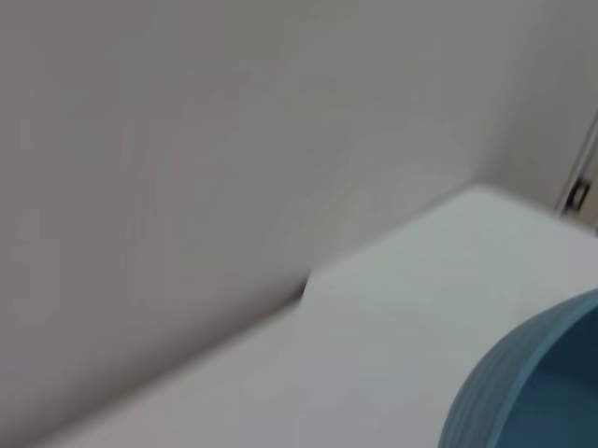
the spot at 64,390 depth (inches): 13.8
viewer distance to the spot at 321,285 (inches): 19.4
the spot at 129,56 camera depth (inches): 10.9
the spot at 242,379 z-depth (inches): 15.3
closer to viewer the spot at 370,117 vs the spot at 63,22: spot at 63,22
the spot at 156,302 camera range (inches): 15.1
